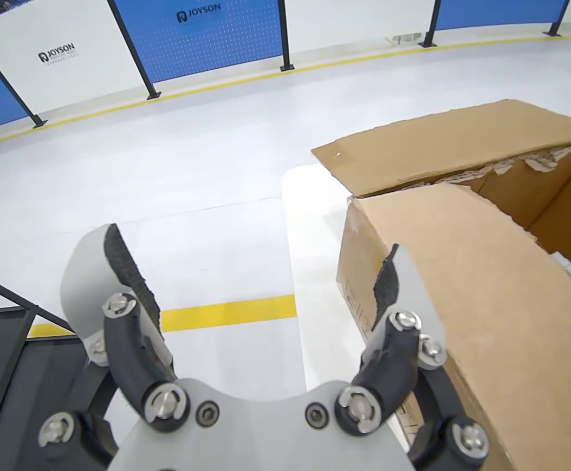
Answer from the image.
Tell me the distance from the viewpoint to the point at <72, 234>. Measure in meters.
1.384 m.
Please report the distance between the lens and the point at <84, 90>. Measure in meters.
2.379 m.
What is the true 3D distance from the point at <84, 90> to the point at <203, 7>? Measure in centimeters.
147.2 cm.
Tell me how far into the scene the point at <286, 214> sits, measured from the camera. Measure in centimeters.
45.2 cm.
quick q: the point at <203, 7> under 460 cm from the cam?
Yes.
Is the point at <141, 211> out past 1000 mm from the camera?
Yes.
